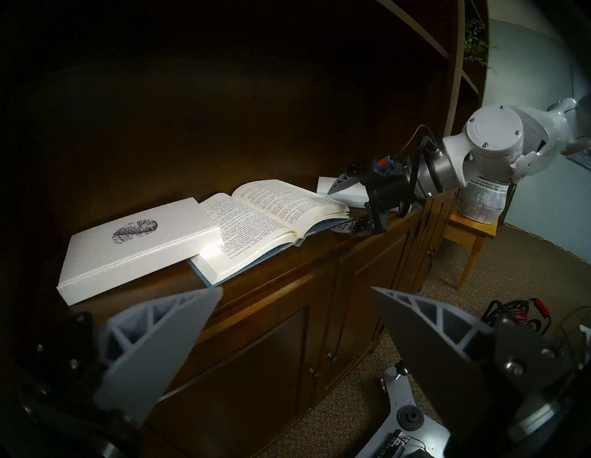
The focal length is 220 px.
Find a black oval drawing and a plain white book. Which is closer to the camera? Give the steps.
Black oval drawing: at (140, 228), depth ~ 34.2 cm
Plain white book: at (113, 253), depth ~ 28.2 cm
Compare the depths: 28.2 < 34.2
Closer to the camera: plain white book
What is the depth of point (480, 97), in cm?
82.7
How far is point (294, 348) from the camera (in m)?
0.404
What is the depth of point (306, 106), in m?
0.589
